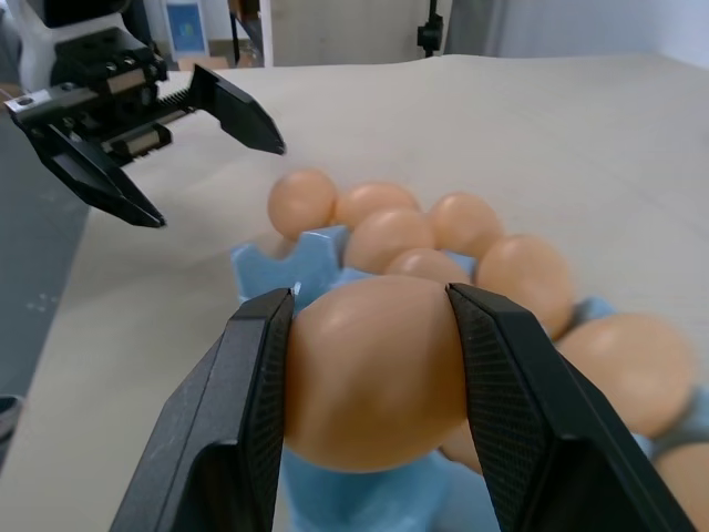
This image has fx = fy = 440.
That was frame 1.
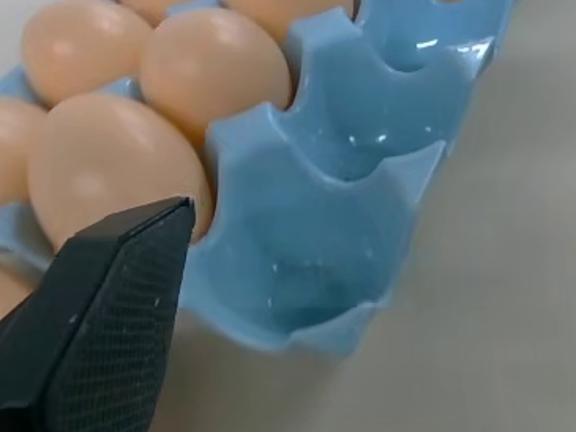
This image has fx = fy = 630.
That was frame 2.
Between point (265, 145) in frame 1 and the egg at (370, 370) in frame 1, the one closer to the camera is the egg at (370, 370) in frame 1.
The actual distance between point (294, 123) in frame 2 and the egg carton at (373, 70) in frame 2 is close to 3 centimeters.
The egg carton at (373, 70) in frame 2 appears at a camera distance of 17 centimeters.
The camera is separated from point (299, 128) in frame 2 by 16 centimeters.
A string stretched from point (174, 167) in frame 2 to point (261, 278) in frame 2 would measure 3 centimeters.
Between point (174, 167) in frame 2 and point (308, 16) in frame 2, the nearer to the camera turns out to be point (174, 167) in frame 2.
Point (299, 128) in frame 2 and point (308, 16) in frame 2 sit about 4 centimeters from each other.
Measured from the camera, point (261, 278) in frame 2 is 15 centimeters away.
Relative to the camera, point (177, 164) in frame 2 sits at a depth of 14 centimeters.
